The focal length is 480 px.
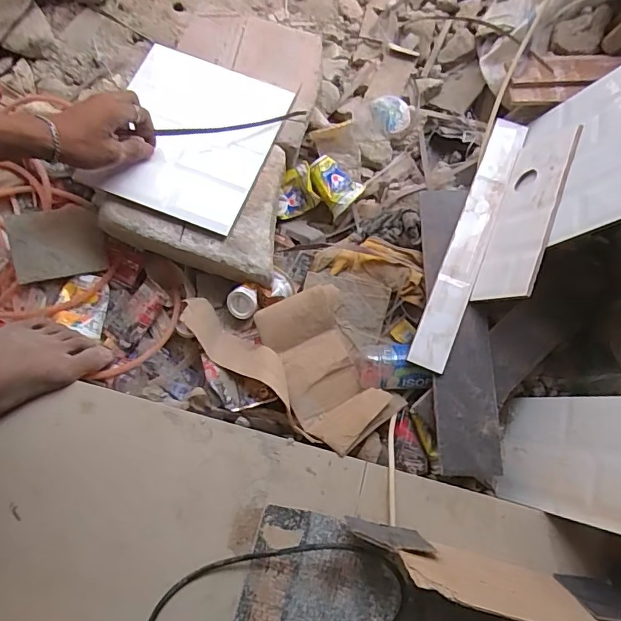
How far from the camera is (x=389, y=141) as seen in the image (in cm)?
79.8

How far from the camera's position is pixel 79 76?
755mm

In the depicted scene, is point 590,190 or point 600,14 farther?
point 600,14

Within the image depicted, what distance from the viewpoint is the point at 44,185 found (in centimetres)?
70.7

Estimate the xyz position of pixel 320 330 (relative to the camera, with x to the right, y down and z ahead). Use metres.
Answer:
(0.013, 0.028, 0.665)

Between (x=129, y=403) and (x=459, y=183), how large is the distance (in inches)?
22.77

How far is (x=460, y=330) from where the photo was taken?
64.5 cm

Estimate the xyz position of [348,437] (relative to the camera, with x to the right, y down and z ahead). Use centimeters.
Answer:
(4.6, 15.6, 59.2)

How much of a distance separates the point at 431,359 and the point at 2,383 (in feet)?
1.684

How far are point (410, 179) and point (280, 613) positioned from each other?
62.8cm

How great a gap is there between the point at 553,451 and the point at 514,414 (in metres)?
0.087

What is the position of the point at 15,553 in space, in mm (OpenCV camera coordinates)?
(-323, 266, 528)

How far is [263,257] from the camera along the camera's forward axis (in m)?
0.644

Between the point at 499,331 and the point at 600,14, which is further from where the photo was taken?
the point at 600,14

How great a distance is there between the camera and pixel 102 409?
1.937 ft

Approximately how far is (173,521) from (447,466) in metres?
0.336

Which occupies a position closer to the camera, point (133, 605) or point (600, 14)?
point (133, 605)

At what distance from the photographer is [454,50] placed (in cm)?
83.8

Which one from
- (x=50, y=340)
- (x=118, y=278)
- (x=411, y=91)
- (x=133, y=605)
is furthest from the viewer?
(x=411, y=91)

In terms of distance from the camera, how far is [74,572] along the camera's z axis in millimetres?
530

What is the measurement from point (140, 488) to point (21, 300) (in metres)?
0.325

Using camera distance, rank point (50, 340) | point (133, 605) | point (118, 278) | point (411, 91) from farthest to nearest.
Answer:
point (411, 91)
point (118, 278)
point (50, 340)
point (133, 605)

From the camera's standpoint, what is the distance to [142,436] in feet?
1.907
